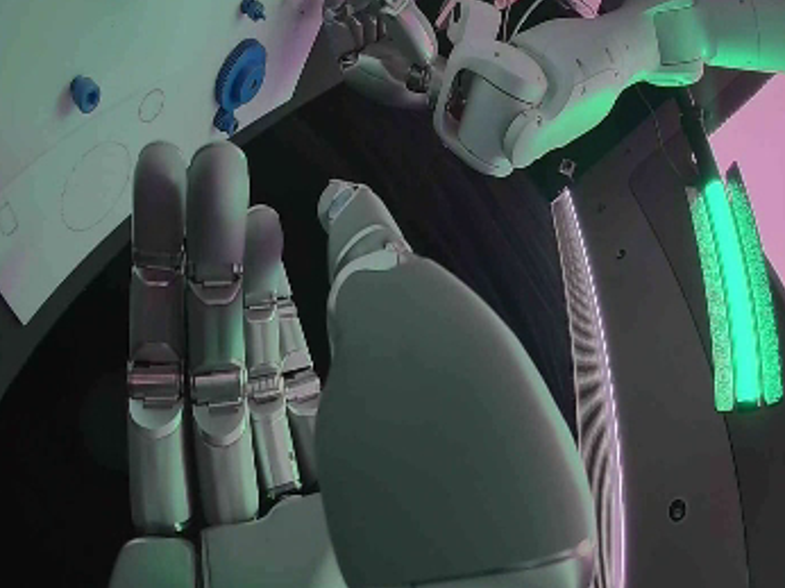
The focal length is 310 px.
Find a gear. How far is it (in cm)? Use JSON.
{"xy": [237, 73], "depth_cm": 23.8}
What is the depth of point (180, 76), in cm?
18.7
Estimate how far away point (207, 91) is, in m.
0.233
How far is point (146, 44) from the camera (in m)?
0.136
